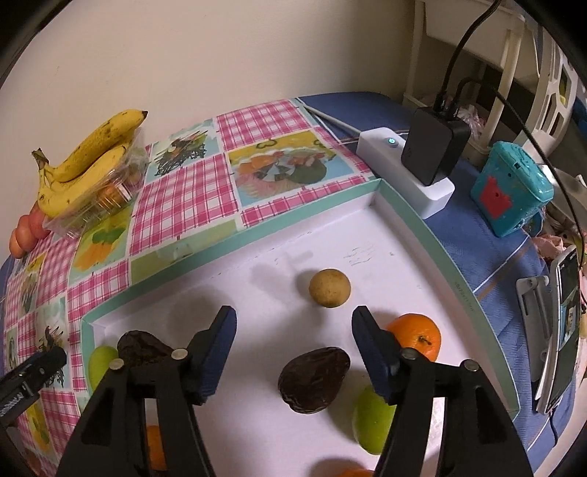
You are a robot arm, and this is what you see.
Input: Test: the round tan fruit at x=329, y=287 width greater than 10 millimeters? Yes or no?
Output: Yes.
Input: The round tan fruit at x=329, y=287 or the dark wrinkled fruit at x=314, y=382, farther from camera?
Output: That would be the round tan fruit.
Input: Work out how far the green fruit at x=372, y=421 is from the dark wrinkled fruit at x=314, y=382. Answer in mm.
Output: 40 millimeters
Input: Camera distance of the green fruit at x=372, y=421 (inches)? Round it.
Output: The depth is 3 inches.
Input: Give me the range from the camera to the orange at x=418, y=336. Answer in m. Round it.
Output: Looks like 0.11 meters.
